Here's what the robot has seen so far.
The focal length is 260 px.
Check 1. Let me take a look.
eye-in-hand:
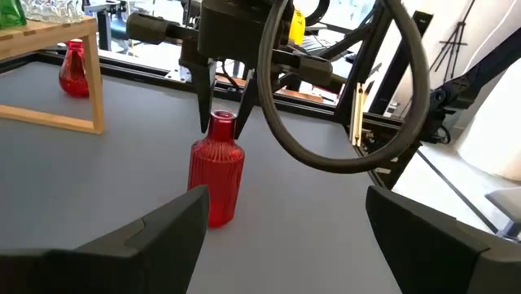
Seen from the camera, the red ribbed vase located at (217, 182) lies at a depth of 27.6cm.
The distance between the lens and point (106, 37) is 194.0cm.
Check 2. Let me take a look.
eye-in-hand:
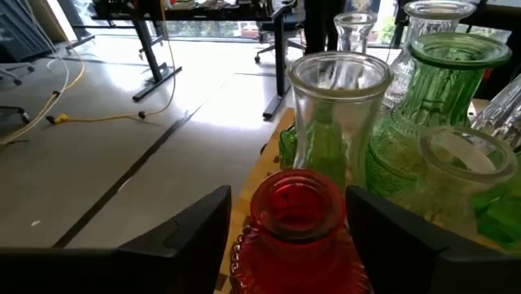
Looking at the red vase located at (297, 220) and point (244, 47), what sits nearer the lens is the red vase located at (297, 220).
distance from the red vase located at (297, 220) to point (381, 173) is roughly 11.5cm
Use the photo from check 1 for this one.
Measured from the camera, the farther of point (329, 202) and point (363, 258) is point (329, 202).
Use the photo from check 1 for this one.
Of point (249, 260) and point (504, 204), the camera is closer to point (249, 260).
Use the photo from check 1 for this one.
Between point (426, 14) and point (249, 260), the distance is 196.7cm.
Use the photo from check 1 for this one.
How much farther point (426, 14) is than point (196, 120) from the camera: 112.4cm.
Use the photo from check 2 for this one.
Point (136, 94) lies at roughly 261.7cm from the camera.
